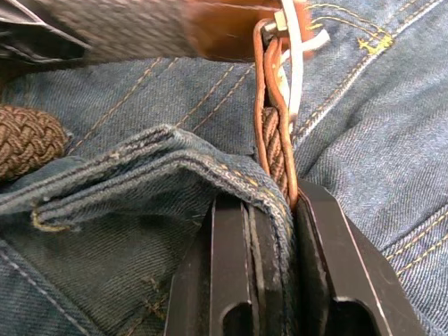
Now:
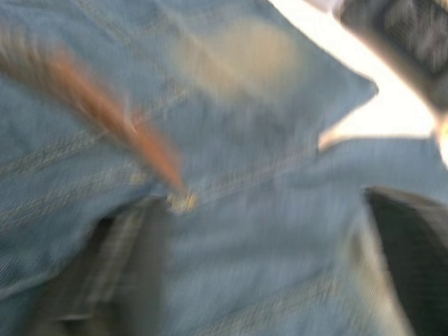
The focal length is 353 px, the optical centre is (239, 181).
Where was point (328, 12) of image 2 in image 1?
out of view
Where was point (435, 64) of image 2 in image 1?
out of view
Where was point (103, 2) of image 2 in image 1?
out of view
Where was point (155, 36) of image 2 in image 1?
out of view
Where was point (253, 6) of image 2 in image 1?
out of view
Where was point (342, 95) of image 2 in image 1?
out of view
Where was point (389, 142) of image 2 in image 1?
out of view
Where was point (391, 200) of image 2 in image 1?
on the gripper
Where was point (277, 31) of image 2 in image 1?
out of view
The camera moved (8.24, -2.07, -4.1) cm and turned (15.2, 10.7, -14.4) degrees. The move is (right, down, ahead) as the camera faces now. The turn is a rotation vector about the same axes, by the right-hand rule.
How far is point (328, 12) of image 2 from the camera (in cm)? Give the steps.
Match in image 1: out of view, so can't triangulate
Depth by eye ≈ 53.0 cm
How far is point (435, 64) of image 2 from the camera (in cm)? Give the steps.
Match in image 1: out of view, so can't triangulate
Depth by eye ≈ 48.2 cm
